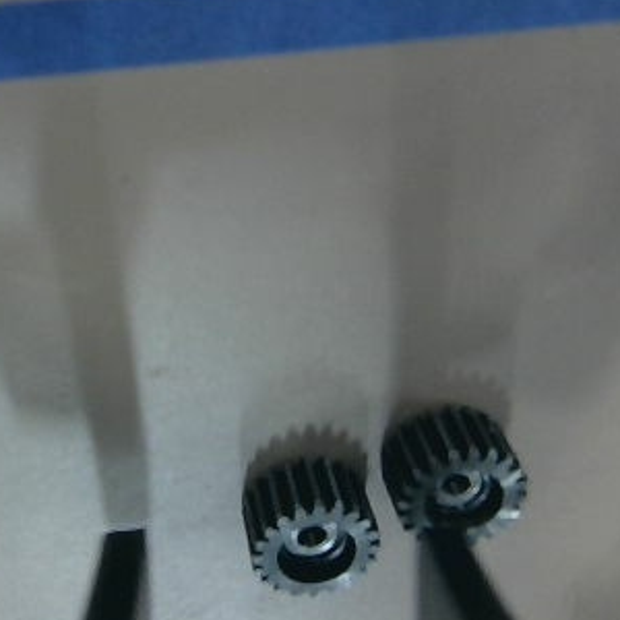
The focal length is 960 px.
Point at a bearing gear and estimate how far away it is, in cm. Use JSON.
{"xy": [311, 521], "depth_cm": 15.4}
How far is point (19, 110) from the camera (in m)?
0.125
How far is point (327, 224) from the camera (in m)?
0.138
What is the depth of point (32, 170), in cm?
12.9
